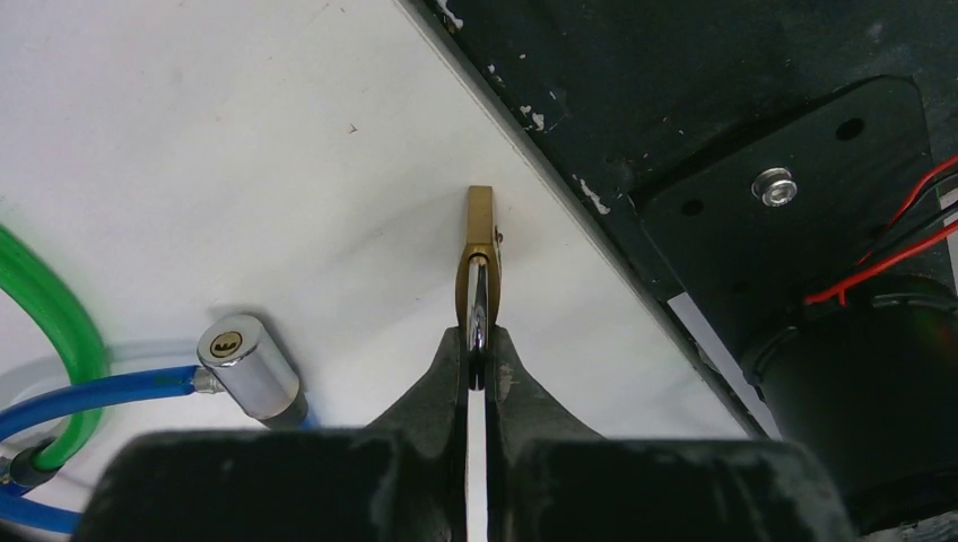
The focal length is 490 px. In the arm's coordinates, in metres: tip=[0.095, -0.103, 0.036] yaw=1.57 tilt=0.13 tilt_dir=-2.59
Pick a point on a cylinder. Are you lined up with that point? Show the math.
Cylinder: at (241, 356)
Going straight down, the gripper lands at: (486, 266)
Offset right in the picture ~ -0.088 m
Offset up in the picture ~ -0.028 m
Picture right, in the arm's axes = (cos(yaw), sin(yaw)) = (cos(1.57), sin(1.57)) = (0.001, 1.000)
Picture up, in the arm's axes = (-sin(yaw), cos(yaw)) = (-1.000, 0.001)
Move = offset right * picture right + offset up * picture up = -0.088 * (0.001, 1.000) + (-0.028) * (-1.000, 0.001) = (0.028, -0.088) m
New position = tip + move = (0.095, -0.103) + (0.028, -0.088) = (0.123, -0.191) m
Distance to move = sqrt(0.028**2 + (-0.088)**2) = 0.092 m
Lined up (within 0.02 m)? 0.092 >= 0.02, so no
